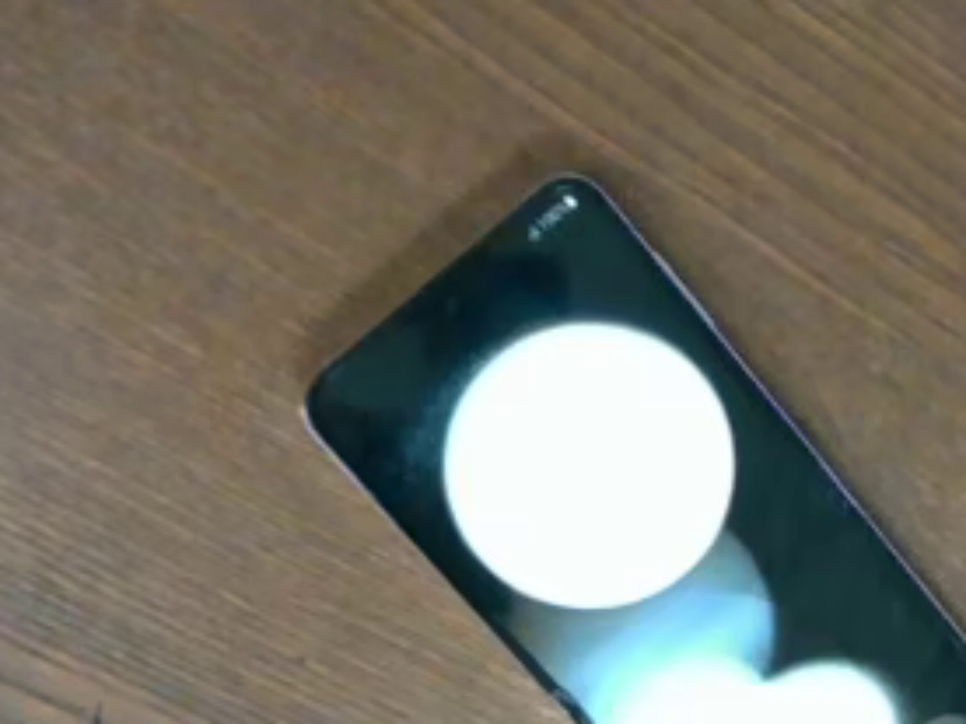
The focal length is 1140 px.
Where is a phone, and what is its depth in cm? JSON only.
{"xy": [558, 431], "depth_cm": 22.4}
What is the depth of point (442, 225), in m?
0.227
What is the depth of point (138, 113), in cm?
21.9
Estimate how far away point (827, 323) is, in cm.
23.7
